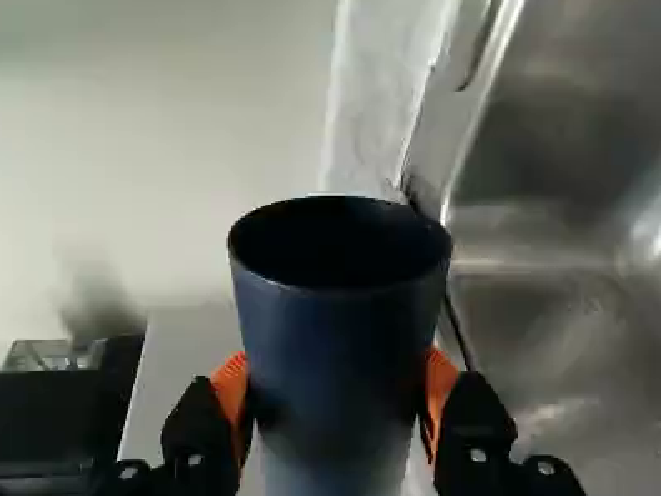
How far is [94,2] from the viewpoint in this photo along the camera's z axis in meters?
0.38

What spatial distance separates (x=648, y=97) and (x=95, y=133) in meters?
0.52

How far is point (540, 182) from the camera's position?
350 millimetres

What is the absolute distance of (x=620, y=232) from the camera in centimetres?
36.6

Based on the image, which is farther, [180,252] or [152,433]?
[180,252]

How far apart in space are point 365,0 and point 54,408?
56.5cm

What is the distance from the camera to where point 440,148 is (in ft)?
1.24

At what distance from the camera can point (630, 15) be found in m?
0.27

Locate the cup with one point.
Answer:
(342, 348)

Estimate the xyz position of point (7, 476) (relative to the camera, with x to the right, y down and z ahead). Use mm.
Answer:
(-370, 261, 426)

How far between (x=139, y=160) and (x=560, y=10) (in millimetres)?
436

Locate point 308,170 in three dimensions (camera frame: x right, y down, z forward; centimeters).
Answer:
(-2.8, -9.6, 51.6)

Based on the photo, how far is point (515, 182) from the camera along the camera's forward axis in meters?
0.35

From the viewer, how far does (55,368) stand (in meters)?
0.56

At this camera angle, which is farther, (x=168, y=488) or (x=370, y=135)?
(x=370, y=135)

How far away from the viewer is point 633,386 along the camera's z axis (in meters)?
0.28

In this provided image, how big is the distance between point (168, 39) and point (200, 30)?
0.03 meters

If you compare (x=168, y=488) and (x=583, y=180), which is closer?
(x=168, y=488)
